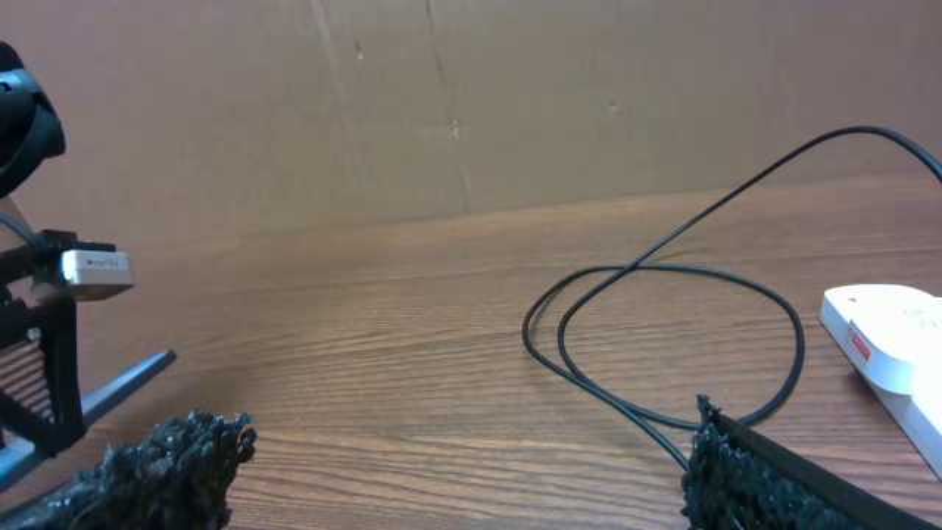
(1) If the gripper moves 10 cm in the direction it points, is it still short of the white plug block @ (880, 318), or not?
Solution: Yes.
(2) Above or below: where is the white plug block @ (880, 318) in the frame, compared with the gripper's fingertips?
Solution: The white plug block @ (880, 318) appears above the gripper's fingertips in the frame.
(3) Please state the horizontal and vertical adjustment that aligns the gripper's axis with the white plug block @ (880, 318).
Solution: You'd move 24.5 cm to the right and 7.6 cm down.
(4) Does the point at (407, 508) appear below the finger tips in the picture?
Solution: Yes.
